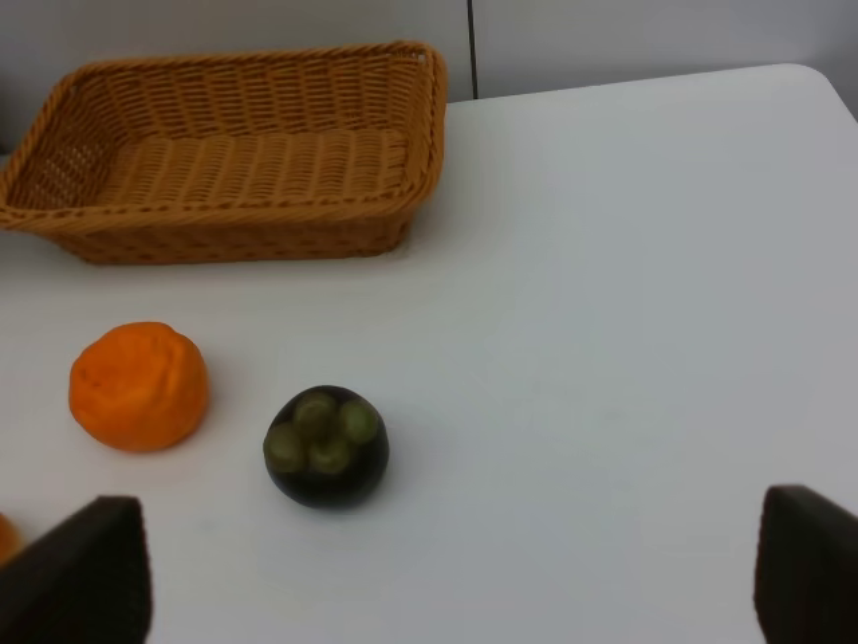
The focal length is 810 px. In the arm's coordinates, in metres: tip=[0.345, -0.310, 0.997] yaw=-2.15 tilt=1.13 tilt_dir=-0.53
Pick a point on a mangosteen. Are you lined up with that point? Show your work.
Mangosteen: at (327, 447)
Where the gripper would land if it went straight down: below the picture
Error right in the picture ~ -0.063 m
Error up in the picture ~ 0.156 m
Picture right, in the arm's axes = (cos(yaw), sin(yaw)) = (cos(-2.15), sin(-2.15)) = (-0.547, -0.837)
Picture up, in the arm's axes = (-sin(yaw), cos(yaw)) = (0.837, -0.547)
Move = error right * picture right + error up * picture up = -0.063 * (-0.547, -0.837) + 0.156 * (0.837, -0.547) = (0.165, -0.033) m
Target = tip + move = (0.345, -0.310) + (0.165, -0.033) = (0.510, -0.343) m
Distance to move = sqrt(0.165**2 + (-0.033)**2) = 0.168 m
Lined up (within 0.02 m)? 0.168 >= 0.02, so no
